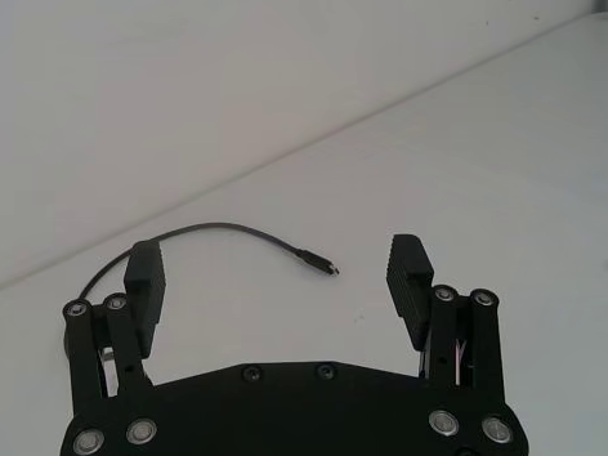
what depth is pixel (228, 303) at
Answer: about 14.0 inches
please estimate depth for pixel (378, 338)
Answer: about 12.5 inches
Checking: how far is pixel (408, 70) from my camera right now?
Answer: about 26.6 inches
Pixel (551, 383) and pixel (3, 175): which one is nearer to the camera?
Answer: pixel (551, 383)
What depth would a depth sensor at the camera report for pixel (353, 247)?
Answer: about 15.8 inches
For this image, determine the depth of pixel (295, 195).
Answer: about 19.0 inches
